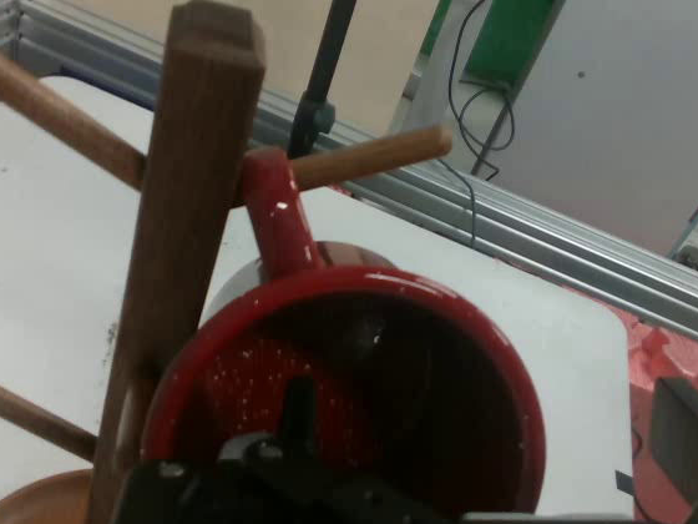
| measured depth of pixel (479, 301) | 64.3 cm |
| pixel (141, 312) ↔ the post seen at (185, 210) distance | 4.0 cm |
